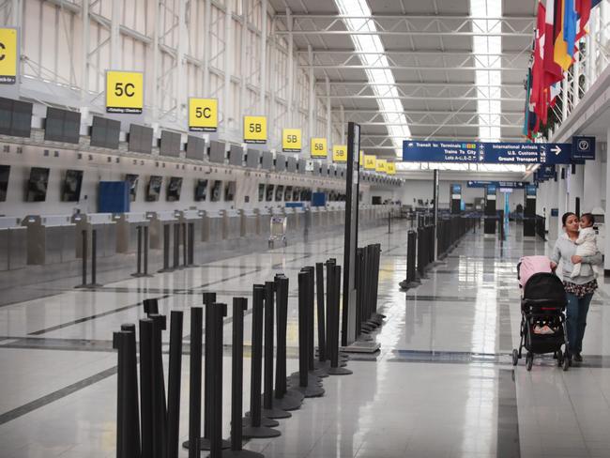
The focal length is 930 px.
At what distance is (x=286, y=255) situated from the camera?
84.3ft

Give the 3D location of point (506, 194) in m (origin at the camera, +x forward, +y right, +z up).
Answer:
(74.00, 16.09, 2.74)

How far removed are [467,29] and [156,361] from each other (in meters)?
48.0

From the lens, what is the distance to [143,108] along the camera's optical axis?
25.8 metres

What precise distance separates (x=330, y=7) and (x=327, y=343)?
136 ft

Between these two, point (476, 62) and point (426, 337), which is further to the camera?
point (476, 62)

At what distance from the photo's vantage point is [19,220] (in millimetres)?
21125

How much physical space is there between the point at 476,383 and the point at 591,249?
6.84ft

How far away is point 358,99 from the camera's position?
6825cm

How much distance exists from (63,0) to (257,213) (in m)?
11.6

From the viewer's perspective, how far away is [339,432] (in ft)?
20.6

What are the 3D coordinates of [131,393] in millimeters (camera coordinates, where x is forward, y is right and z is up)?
(4434, -829, -789)

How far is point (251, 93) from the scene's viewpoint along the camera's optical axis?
49.0 meters

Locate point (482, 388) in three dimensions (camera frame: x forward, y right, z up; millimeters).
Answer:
(7844, 1507, -1348)

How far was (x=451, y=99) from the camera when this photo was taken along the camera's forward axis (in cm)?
6275

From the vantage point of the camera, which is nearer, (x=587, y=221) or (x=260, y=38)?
(x=587, y=221)

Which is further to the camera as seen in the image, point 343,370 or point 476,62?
point 476,62

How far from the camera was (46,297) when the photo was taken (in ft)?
47.9

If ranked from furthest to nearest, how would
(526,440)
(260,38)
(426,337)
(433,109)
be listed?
(433,109), (260,38), (426,337), (526,440)

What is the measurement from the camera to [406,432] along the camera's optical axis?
20.6ft

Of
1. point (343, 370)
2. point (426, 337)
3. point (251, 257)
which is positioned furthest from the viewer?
point (251, 257)

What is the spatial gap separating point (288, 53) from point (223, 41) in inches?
376

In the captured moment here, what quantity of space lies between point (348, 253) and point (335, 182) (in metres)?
62.0
